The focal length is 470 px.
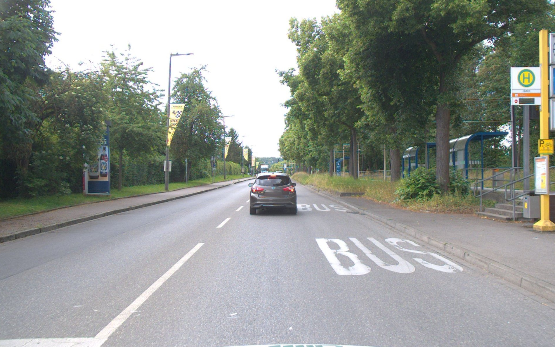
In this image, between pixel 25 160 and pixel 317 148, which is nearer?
pixel 25 160

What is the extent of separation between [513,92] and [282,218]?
781 centimetres

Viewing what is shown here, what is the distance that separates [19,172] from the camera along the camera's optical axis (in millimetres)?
22911

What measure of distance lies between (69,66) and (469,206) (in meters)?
18.5

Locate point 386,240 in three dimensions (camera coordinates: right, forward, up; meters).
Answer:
(2.49, 10.79, -1.45)

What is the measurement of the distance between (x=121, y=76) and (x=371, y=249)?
26.5 m

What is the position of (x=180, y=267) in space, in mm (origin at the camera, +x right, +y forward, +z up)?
(-1624, 7882, -1482)

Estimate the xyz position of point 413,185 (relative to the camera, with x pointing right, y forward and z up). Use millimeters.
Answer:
(5521, 19151, -477)

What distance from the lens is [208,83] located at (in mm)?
59343

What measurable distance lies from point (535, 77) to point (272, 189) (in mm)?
8816

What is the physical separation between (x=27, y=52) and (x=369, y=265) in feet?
33.7

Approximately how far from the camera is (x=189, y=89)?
186ft

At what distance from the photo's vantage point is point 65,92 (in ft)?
72.0

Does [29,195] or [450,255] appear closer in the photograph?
[450,255]

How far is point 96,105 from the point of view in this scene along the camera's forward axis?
22270mm

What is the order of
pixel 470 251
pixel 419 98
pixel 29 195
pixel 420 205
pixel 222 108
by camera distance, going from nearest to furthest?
pixel 470 251 < pixel 420 205 < pixel 419 98 < pixel 29 195 < pixel 222 108

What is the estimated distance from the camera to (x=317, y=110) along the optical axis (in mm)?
31286

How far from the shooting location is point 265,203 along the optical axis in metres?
16.7

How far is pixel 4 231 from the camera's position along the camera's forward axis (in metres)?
12.6

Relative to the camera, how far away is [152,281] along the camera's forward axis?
6837 millimetres

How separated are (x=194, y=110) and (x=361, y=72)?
3770 cm

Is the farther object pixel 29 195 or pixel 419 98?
pixel 29 195

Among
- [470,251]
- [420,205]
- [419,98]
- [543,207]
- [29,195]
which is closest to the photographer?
[470,251]
